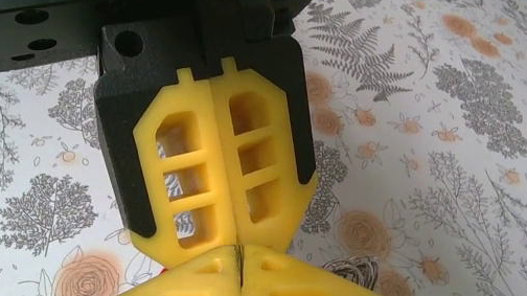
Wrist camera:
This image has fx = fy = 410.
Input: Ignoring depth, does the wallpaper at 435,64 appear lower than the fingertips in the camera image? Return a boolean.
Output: false
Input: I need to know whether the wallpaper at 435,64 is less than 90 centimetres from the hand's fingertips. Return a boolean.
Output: true
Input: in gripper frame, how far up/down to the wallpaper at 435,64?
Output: 7.0 centimetres down
